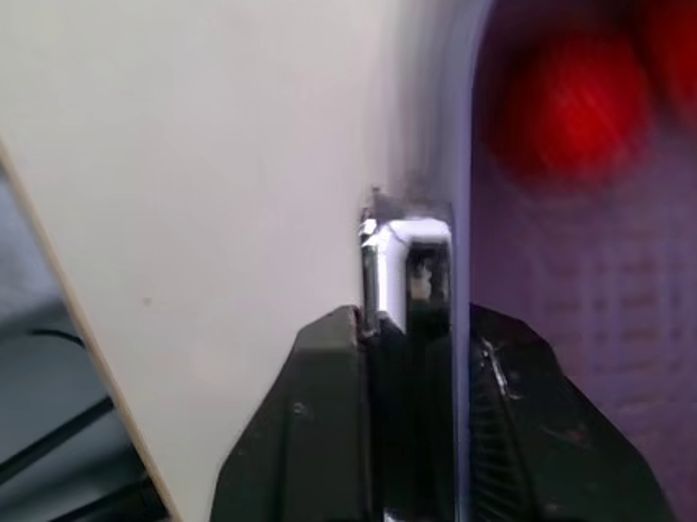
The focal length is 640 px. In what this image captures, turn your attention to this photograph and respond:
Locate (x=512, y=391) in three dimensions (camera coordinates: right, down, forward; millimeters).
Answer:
(18, 14, 71)

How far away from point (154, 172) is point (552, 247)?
0.09 meters

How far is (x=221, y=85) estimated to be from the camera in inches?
5.78

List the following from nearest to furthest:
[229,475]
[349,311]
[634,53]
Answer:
[229,475] < [349,311] < [634,53]

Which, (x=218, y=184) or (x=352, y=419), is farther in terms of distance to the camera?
(x=218, y=184)

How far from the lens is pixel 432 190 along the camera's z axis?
8.1 centimetres

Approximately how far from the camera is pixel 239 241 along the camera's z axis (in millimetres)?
150

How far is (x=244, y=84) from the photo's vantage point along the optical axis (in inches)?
5.78

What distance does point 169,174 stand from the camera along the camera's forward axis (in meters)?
0.15

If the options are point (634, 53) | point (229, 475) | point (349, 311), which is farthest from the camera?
point (634, 53)

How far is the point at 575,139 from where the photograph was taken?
127 mm

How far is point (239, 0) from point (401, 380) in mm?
104

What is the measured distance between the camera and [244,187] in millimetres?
149

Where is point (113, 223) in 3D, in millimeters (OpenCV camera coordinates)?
(-55, -9, 150)

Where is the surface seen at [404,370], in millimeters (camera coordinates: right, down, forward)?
(7, 13, 78)

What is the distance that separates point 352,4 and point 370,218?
8.4 cm

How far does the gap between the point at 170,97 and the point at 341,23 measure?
0.139 feet

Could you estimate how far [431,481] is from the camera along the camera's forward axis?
77 mm

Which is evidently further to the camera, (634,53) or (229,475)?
(634,53)

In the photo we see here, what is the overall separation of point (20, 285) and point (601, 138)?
36.8 centimetres

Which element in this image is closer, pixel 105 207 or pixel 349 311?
pixel 349 311

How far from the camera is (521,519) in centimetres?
6.1

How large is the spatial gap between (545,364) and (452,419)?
13mm
